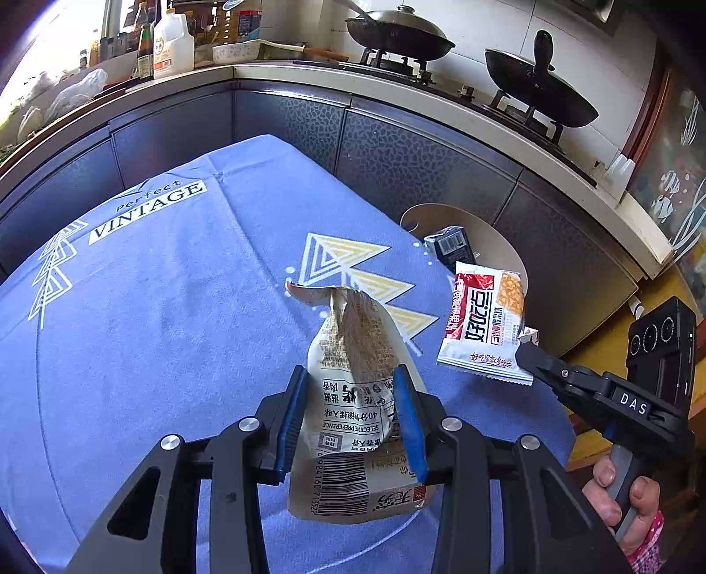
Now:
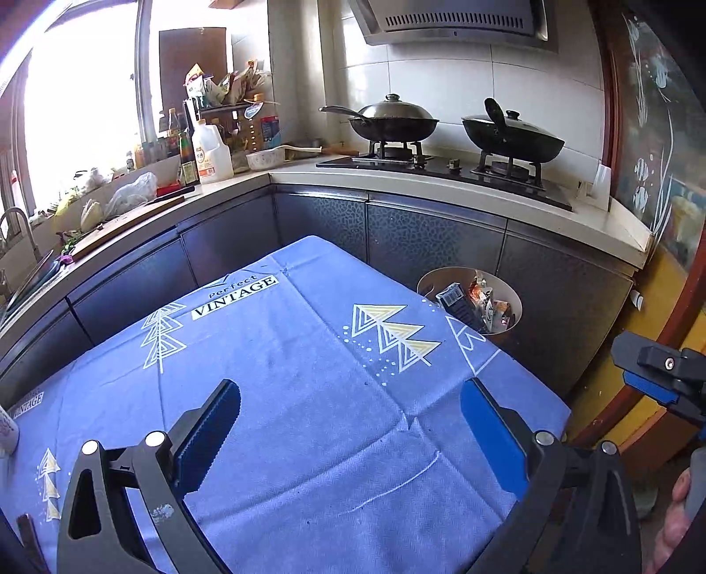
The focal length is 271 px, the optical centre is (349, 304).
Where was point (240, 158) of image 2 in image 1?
[205, 51]
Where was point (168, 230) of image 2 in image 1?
[99, 128]
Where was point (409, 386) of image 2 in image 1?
hidden
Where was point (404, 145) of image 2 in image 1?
[405, 61]
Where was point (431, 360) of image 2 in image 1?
[422, 347]
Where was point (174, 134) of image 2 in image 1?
[139, 28]
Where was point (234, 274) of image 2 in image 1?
[154, 179]
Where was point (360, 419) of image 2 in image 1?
hidden
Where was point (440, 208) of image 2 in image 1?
[440, 132]
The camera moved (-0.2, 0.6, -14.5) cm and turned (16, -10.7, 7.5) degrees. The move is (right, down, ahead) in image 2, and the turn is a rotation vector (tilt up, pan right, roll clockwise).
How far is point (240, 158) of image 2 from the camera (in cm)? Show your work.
Same point in image 1: (205, 51)
Lens distortion: too large to triangulate
Depth: about 87.5 cm
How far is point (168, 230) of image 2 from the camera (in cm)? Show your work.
Same point in image 1: (99, 128)
Lens distortion: too large to triangulate
Depth: about 61.0 cm
